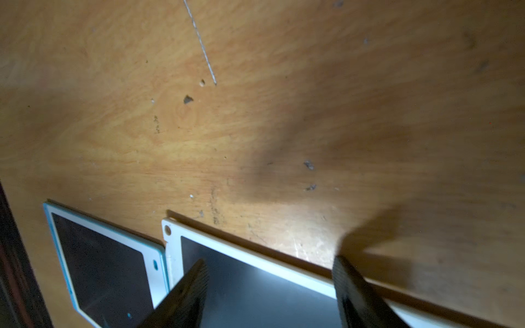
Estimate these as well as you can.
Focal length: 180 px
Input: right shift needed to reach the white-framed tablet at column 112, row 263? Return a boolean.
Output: false
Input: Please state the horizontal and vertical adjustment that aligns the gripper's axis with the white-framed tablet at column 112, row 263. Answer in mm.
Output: left 174 mm; down 103 mm
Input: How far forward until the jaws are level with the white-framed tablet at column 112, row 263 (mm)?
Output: roughly 77 mm
